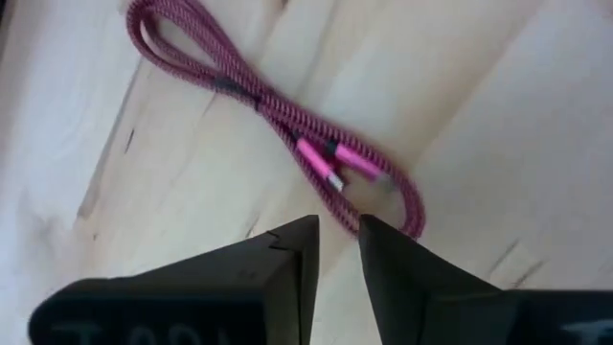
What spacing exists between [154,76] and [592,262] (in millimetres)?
189

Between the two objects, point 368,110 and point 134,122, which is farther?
point 134,122

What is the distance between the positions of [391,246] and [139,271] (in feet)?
0.500

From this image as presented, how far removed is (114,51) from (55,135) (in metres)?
0.066

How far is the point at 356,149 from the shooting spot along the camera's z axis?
0.387 ft

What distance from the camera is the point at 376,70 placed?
11.4cm

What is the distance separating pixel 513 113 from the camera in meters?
0.103

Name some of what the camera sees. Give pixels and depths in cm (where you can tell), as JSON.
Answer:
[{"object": "plugs", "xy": [316, 160], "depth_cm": 12.3}, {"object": "maroon USB-C cable", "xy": [288, 119]}]

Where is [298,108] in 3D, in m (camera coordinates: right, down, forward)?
(-0.004, -0.026, 0.122)

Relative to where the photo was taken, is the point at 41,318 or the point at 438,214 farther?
the point at 438,214

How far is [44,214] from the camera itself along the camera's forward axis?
18.9cm

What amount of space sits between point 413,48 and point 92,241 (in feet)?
0.646

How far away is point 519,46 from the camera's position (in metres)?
0.099

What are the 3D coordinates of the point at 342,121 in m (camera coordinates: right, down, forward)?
(0.013, -0.021, 0.121)

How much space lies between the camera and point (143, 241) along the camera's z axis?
16.6 centimetres

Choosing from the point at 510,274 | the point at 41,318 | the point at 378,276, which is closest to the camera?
the point at 41,318

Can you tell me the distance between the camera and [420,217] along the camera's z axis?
0.116 meters

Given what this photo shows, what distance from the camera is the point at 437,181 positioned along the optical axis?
0.374 ft
